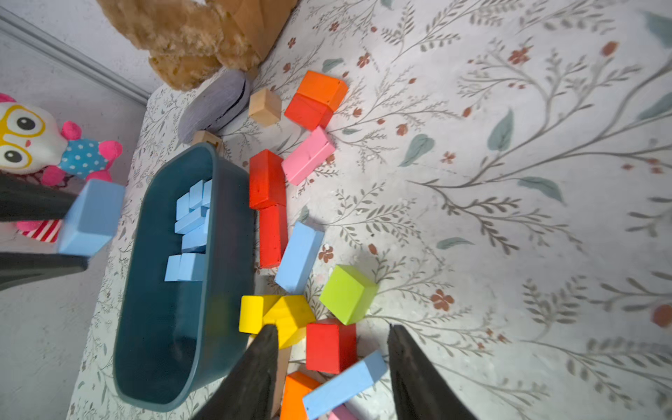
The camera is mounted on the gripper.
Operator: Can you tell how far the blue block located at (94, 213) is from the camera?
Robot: 13.3 cm.
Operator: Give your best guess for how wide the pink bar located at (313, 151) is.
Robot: 3.0 cm.
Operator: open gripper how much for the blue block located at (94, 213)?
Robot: 3.0 cm.
